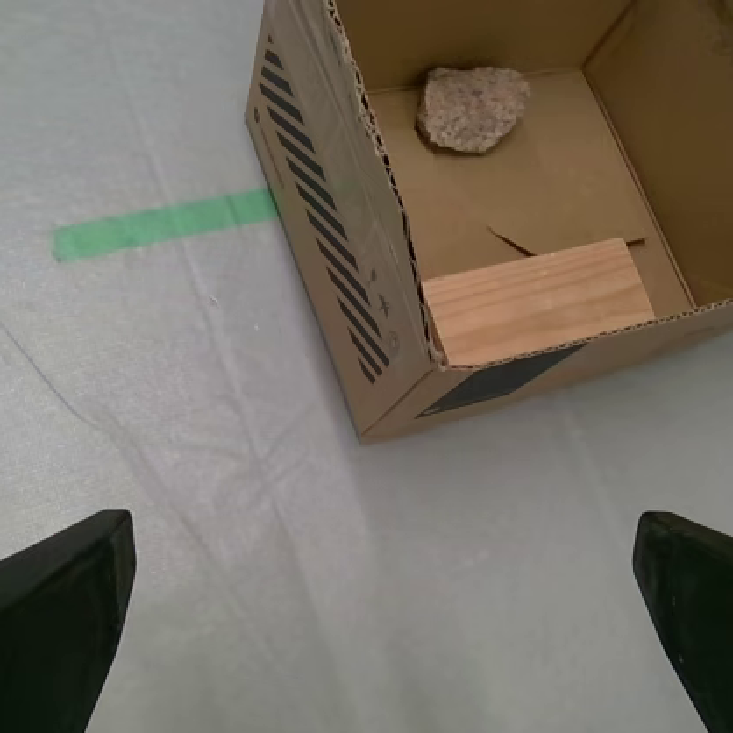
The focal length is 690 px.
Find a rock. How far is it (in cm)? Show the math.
Location: (470, 106)
Endpoints: (468, 152), (477, 68)
Span in the image = sqrt((477 - 468)**2 + (152 - 68)**2) = 84 px
Physical span ~ 4.6 cm
Depth = focal length * physical span / span in the image = 690 * 4.6 / 84 = 37.8 cm
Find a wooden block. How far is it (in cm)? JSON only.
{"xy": [525, 306], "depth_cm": 32.8}
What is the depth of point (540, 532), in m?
0.342
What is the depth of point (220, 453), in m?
0.317
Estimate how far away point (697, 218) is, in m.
0.383
